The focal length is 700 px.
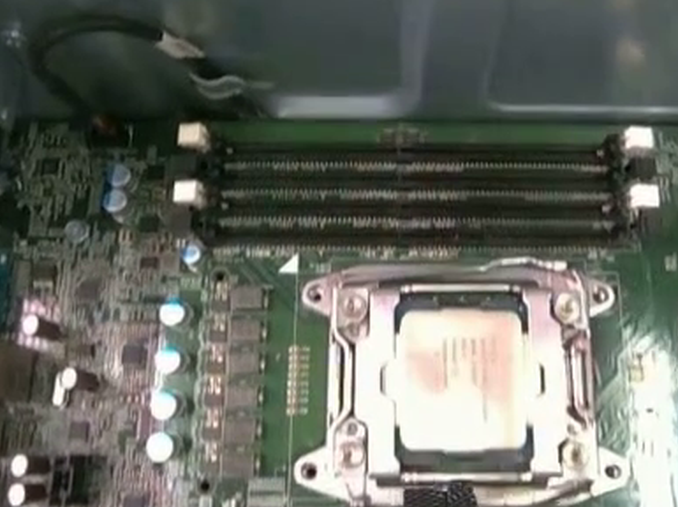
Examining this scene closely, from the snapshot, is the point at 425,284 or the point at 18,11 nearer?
the point at 18,11

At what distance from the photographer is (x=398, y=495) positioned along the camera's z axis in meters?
0.213

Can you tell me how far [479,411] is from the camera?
21.1 centimetres

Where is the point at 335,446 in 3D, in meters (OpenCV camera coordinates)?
(-0.001, 0.059, 0.215)

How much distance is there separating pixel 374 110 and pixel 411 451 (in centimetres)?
11.6

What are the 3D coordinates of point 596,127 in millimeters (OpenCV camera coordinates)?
(91, -45, 240)

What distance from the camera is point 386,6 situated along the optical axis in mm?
189

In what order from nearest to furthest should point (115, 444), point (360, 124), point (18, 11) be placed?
point (18, 11)
point (115, 444)
point (360, 124)

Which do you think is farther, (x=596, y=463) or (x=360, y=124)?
(x=360, y=124)

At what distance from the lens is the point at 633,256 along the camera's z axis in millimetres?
229

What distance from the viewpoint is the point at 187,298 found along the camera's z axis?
0.771 ft

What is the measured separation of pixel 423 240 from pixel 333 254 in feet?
0.100

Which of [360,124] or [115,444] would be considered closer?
[115,444]

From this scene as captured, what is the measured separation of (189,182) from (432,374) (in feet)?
0.319

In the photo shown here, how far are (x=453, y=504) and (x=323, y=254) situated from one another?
0.356ft

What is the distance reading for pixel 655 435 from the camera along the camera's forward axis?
21.3 centimetres

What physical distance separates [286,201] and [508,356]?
9.0cm

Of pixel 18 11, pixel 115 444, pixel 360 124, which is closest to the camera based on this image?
pixel 18 11

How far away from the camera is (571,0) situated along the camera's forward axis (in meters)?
0.180

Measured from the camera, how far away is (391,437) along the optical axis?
21.2cm

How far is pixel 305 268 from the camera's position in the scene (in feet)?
0.770

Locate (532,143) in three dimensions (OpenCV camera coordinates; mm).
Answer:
(68, -39, 239)

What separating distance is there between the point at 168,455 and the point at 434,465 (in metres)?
0.080
